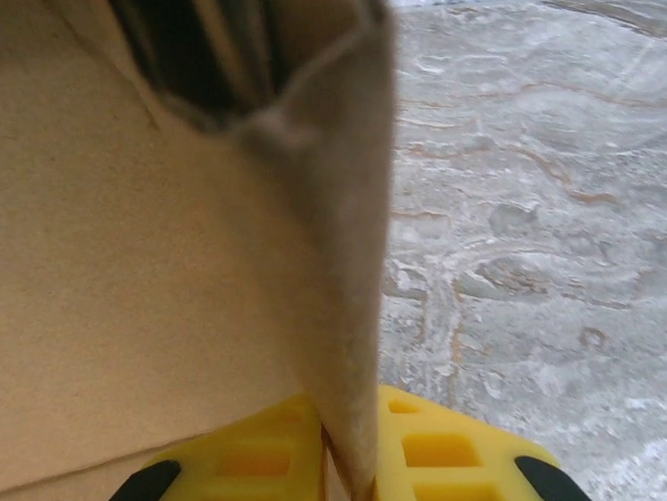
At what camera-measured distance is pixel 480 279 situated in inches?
9.63

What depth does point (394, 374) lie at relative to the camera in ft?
0.722

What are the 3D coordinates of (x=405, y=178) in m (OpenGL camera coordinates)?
(0.044, 0.044, -0.271)

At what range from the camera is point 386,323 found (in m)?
0.230

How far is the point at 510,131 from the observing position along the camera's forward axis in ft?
0.957

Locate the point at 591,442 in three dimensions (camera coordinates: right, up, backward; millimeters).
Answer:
(124, -92, -211)

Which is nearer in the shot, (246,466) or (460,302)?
(246,466)

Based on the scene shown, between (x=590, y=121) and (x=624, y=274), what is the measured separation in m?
0.115

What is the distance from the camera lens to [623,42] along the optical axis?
338 millimetres

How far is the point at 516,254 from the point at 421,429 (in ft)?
0.668

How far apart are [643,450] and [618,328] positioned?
0.060 metres

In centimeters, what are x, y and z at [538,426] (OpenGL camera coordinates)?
(9.9, -8.5, -21.3)

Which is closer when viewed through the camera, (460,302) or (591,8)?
(460,302)

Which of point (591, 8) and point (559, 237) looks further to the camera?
point (591, 8)

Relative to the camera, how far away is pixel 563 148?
0.947 feet

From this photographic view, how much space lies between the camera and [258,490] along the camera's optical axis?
0.059 m

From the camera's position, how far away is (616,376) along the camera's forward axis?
226mm

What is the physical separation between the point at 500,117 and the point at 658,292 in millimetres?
143

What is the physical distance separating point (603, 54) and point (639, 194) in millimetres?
128

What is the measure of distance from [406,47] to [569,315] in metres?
0.215

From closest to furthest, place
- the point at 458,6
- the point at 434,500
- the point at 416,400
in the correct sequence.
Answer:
the point at 434,500 < the point at 416,400 < the point at 458,6

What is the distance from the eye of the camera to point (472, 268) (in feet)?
0.811

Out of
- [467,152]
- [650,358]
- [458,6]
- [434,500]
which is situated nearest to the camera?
[434,500]
